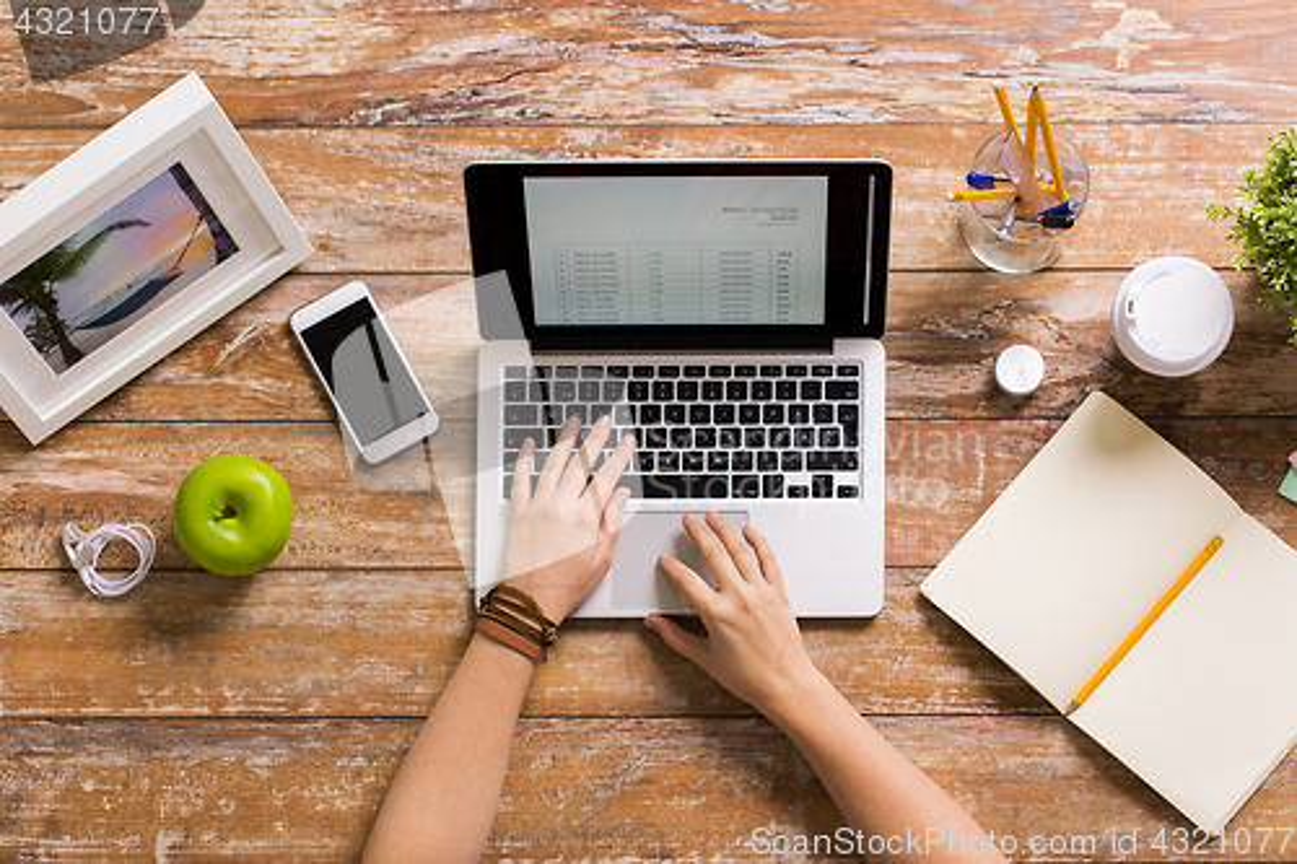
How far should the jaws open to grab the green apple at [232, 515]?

That'd be about 0.088 metres.

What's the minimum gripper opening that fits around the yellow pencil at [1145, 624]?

It's about 0.007 metres across.

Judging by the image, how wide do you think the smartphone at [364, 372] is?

About 0.065 metres, judging by the image.

